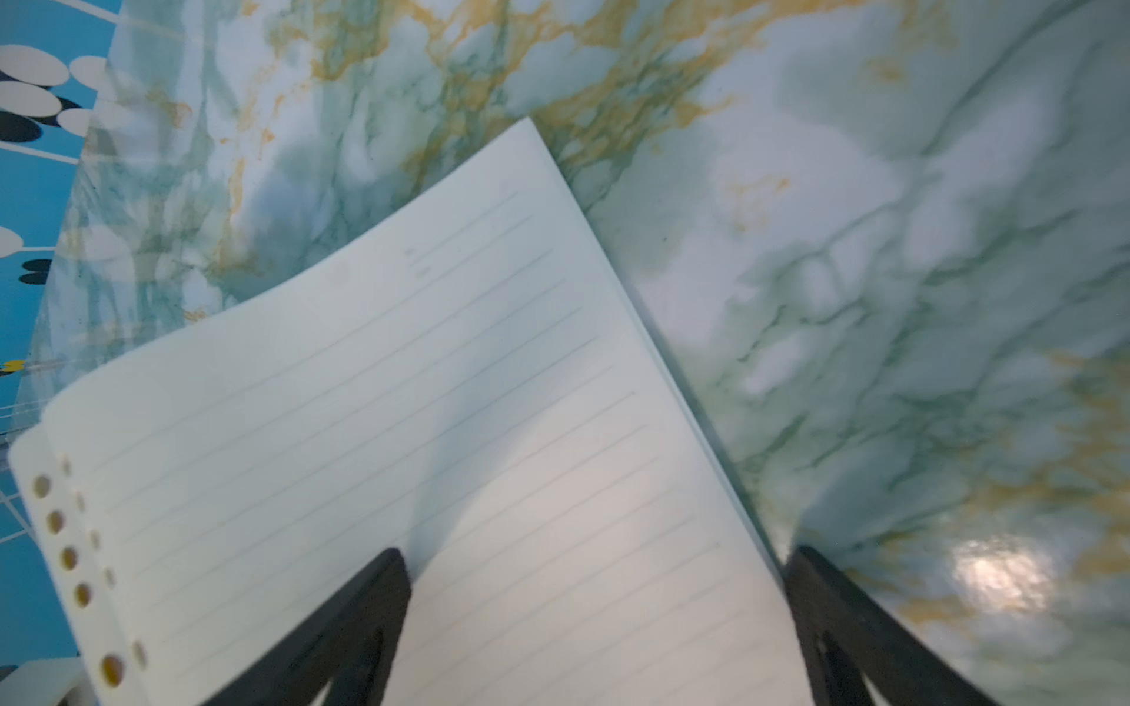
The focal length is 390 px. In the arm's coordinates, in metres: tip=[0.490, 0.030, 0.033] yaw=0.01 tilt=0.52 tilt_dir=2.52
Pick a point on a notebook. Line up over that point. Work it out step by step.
Notebook: pixel (437, 403)
Spot straight below the gripper: (610, 529)
Error right in the image ≈ -0.049 m
Error up in the image ≈ 0.031 m
Image right, in the arm's axes = (cos(yaw), sin(yaw)) = (cos(0.01), sin(0.01)) = (1.000, 0.010)
Image up, in the arm's axes = (-sin(yaw), cos(yaw)) = (-0.010, 1.000)
Move = error right × image right + error up × image up = -0.049 × (1.000, 0.010) + 0.031 × (-0.010, 1.000) = (-0.049, 0.031) m
Goal = tip + move = (0.490, 0.030) + (-0.049, 0.031) = (0.441, 0.061) m
Length of the move = √((-0.049)² + 0.031²) = 0.058 m
Lined up already (within 0.02 m)? 0.058 ≥ 0.02, so no
